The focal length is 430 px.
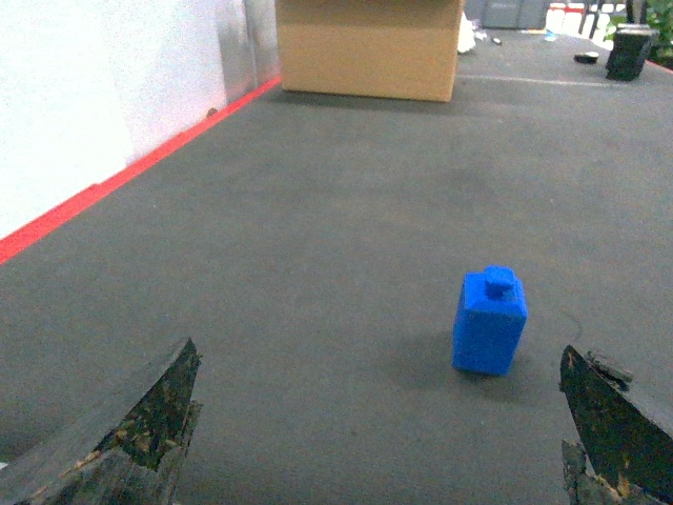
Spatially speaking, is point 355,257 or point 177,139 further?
point 177,139

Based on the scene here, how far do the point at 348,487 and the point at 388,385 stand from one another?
0.088m

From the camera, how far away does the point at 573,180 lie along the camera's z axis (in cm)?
69.6

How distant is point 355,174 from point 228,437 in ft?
1.624

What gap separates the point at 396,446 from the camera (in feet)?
0.999

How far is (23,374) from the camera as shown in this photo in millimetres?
360

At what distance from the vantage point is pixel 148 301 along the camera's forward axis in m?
0.433

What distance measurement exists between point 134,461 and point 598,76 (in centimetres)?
174.5

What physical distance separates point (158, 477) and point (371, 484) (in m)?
0.238

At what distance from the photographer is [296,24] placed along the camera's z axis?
1.067 metres

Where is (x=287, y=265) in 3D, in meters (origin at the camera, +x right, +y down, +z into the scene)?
(-0.067, 0.003, 0.485)

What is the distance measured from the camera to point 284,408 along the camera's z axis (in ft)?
1.079

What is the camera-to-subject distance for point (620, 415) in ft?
0.263

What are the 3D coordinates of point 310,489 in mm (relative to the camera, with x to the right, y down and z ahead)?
(-24, 151, 281)

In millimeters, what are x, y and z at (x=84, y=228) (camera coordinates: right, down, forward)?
(-347, -45, 560)

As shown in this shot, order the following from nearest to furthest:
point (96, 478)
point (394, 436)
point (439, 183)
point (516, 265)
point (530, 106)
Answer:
point (96, 478) < point (394, 436) < point (516, 265) < point (439, 183) < point (530, 106)

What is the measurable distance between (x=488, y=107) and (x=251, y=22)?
0.682 meters

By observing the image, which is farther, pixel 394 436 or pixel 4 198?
pixel 4 198

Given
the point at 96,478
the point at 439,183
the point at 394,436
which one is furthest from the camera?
the point at 439,183

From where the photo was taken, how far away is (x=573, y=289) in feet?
1.471

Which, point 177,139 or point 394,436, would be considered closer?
point 394,436

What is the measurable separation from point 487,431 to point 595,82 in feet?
4.648

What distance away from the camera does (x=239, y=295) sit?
1.444 feet
